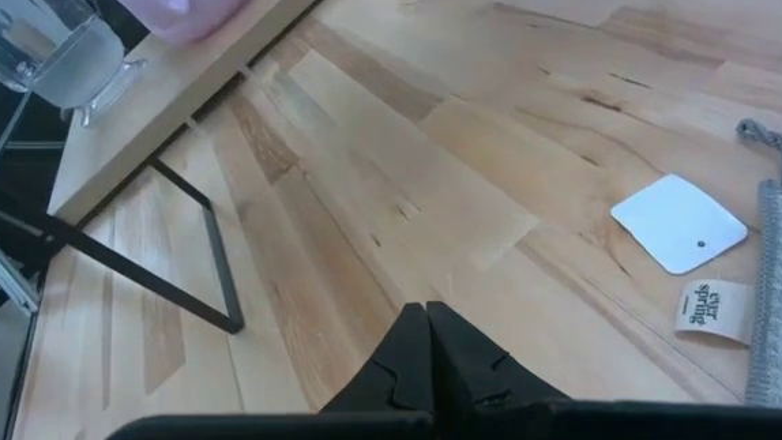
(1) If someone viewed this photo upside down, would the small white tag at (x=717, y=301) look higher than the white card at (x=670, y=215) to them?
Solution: Yes
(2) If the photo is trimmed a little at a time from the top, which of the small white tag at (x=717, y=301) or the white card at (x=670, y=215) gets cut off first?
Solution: The white card
